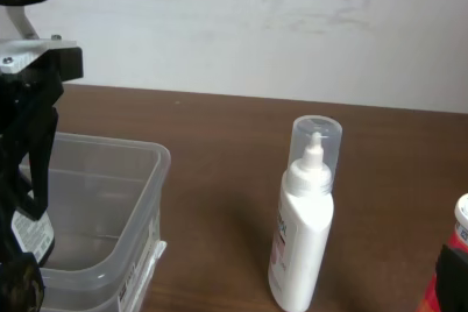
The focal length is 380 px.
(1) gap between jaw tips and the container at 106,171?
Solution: Approx. 22.5 cm.
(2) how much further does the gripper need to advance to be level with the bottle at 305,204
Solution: Approx. 12.5 cm.
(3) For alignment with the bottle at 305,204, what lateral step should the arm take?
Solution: Right 5.0 cm.
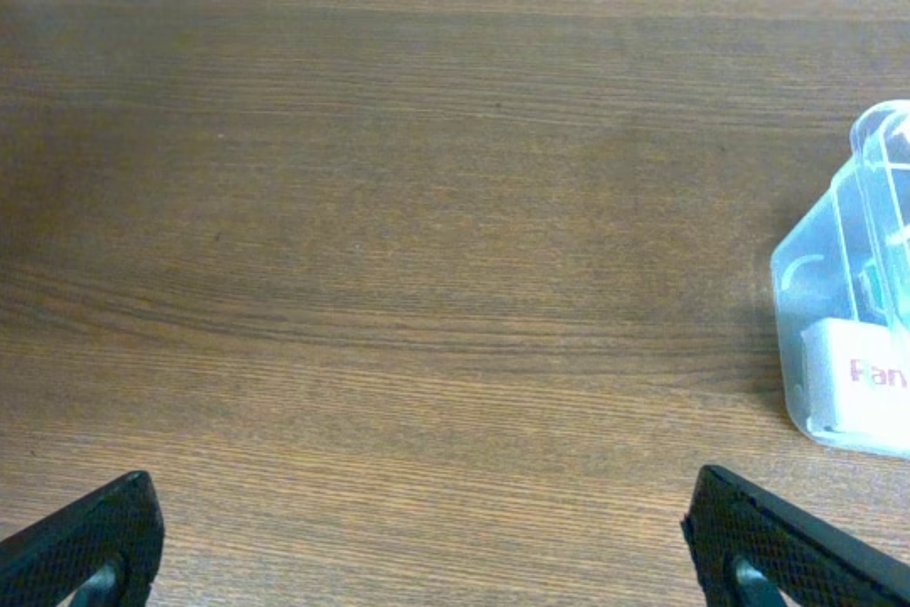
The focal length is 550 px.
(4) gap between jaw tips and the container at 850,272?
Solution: Approx. 25.3 cm.
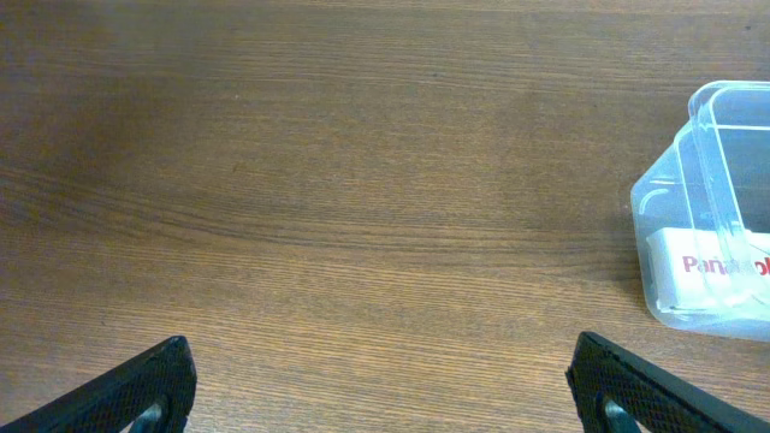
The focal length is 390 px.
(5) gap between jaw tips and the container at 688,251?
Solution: Approx. 25.4 cm.
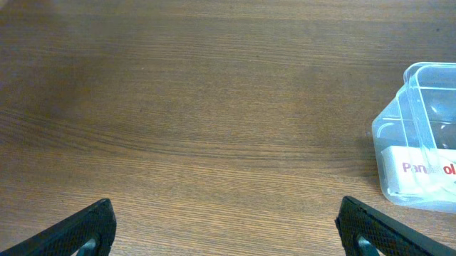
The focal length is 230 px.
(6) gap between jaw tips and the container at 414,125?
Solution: Approx. 21.0 cm.
